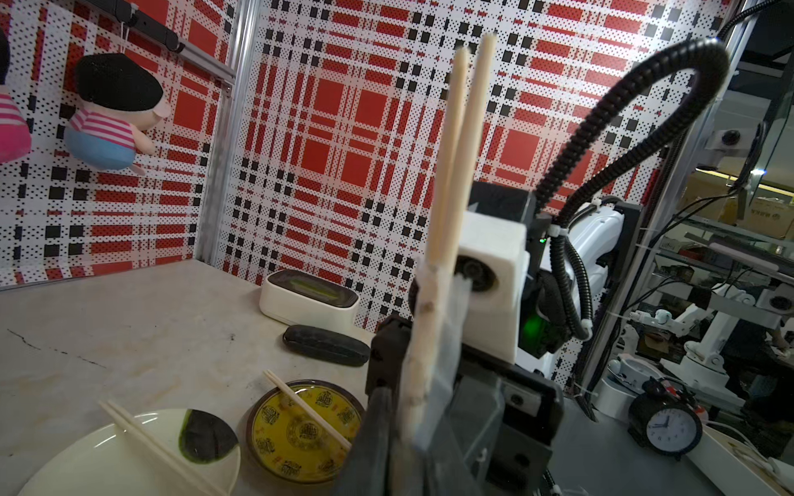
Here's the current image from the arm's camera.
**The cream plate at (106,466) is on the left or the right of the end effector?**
Left.

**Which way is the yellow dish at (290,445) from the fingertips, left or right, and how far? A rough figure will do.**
5 inches left.

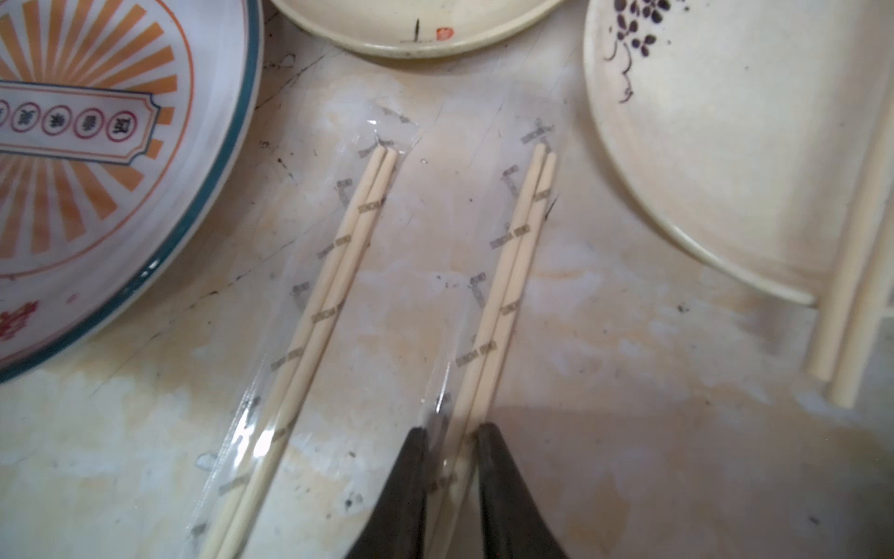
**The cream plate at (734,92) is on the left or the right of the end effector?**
Right.

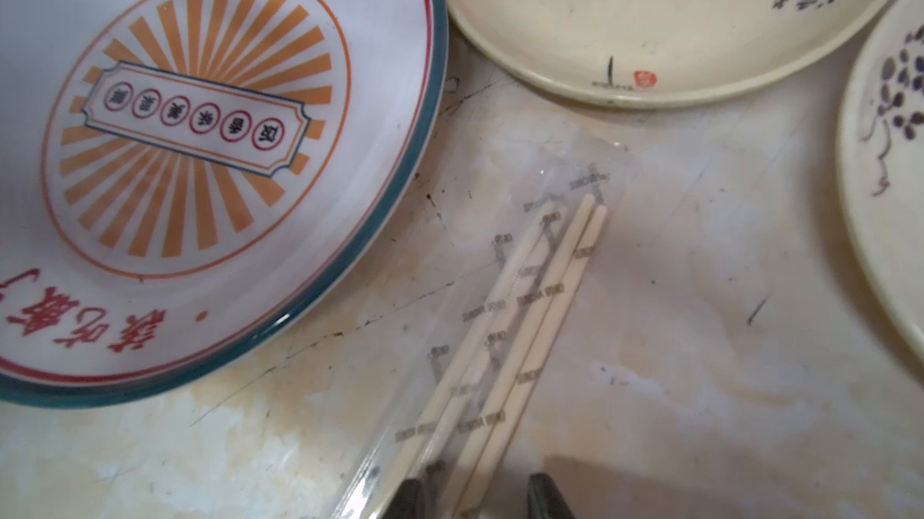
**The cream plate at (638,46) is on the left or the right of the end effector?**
Right.

